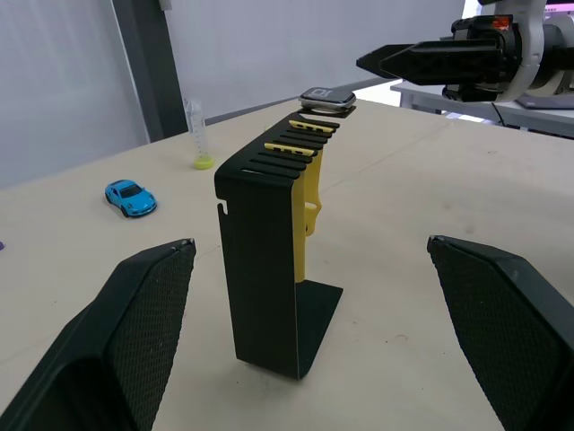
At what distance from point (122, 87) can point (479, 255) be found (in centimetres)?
93.3

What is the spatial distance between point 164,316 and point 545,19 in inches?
15.44

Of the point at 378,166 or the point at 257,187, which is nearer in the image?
the point at 257,187

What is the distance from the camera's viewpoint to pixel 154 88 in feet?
2.796

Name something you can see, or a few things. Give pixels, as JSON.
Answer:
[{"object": "yellow watch strap", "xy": [309, 192]}]

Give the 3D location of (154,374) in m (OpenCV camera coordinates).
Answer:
(-0.027, 0.033, 0.071)

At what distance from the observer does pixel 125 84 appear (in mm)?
844

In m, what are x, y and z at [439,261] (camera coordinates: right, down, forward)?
(0.042, 0.013, 0.098)

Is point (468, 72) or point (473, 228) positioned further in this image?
point (473, 228)

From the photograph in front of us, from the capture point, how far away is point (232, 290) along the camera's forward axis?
230 millimetres

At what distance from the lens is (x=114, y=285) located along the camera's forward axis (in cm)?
6.9

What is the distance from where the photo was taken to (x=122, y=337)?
6.0 cm

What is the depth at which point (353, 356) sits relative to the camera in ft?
0.940

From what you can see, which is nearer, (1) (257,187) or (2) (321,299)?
(1) (257,187)

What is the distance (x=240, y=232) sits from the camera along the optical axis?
8.09 inches

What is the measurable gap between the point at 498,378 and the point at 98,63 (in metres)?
0.948

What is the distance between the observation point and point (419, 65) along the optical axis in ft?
0.927

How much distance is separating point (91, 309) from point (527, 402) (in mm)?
81
